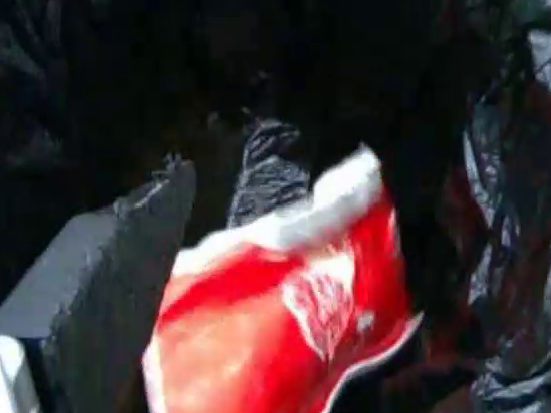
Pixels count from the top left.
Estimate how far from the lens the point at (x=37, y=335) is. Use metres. approximately 0.077 meters
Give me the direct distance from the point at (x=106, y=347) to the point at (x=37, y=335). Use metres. approximately 0.015 meters
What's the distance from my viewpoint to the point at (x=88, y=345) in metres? approximately 0.086 meters
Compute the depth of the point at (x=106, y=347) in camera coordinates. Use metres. approximately 0.091 meters
